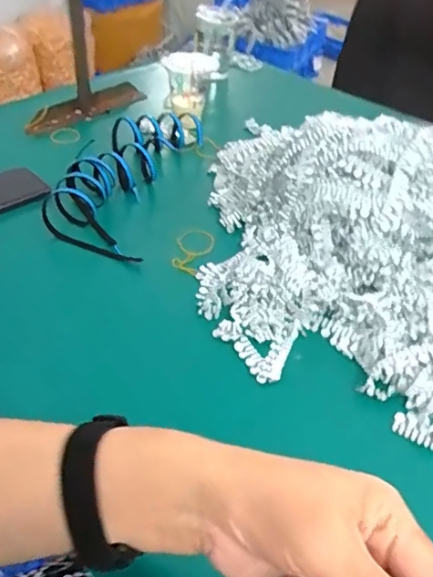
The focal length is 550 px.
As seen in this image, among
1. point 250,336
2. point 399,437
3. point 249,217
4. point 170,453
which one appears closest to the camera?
point 170,453

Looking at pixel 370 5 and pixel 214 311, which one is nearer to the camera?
pixel 214 311

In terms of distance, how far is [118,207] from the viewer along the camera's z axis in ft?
2.505

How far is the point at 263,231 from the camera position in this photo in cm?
70.5

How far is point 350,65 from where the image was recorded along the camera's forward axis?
2.000m

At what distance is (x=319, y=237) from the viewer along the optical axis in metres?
0.637

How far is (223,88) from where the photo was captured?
3.636ft

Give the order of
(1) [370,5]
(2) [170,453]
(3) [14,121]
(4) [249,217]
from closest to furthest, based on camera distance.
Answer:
1. (2) [170,453]
2. (4) [249,217]
3. (3) [14,121]
4. (1) [370,5]

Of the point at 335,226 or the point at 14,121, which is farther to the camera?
the point at 14,121

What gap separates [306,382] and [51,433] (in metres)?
0.318

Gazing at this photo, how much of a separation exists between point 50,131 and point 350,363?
0.666 metres

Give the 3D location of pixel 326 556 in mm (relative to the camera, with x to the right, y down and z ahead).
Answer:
(41, 100, 205)

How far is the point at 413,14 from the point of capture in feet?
5.931

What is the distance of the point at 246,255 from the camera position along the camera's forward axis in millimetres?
686

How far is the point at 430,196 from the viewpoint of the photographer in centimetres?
62.1

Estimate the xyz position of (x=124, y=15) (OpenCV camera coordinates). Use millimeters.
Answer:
(-439, -1306, 2598)

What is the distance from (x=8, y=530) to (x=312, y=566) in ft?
0.552

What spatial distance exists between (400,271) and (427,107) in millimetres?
1499

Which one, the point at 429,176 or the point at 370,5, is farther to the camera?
the point at 370,5

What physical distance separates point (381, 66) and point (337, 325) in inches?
63.57

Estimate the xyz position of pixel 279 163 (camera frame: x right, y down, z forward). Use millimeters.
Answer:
(80, -158, 693)

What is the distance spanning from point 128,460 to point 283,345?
333 millimetres

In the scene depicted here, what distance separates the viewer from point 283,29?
8.106 feet
